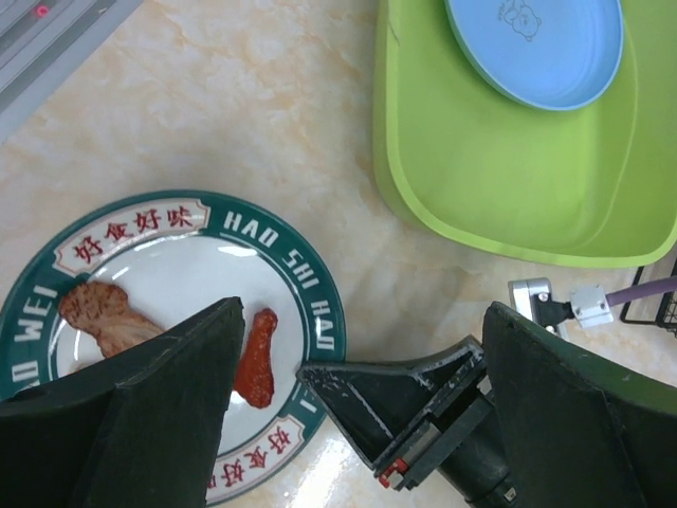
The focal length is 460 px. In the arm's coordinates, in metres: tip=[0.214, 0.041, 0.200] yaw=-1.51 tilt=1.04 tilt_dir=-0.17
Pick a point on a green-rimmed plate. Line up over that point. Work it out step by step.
Green-rimmed plate: pixel (267, 238)
Going straight down, the gripper lands at: (267, 312)
Offset right in the picture ≈ -0.003 m
Offset up in the picture ≈ 0.049 m
Picture right, in the arm's axes = (cos(yaw), sin(yaw)) = (cos(-1.51), sin(-1.51)) = (0.061, -0.998)
Picture up, in the arm's axes = (-sin(yaw), cos(yaw)) = (0.998, 0.061)
Move = offset right × picture right + offset up × picture up = -0.003 × (0.061, -0.998) + 0.049 × (0.998, 0.061) = (0.049, 0.006) m
Goal = tip + move = (0.214, 0.041) + (0.049, 0.006) = (0.263, 0.047) m
Length of the move = √(0.049² + 0.006²) = 0.049 m
Lined up before moving (within 0.02 m)? 0.049 ≥ 0.02, so no
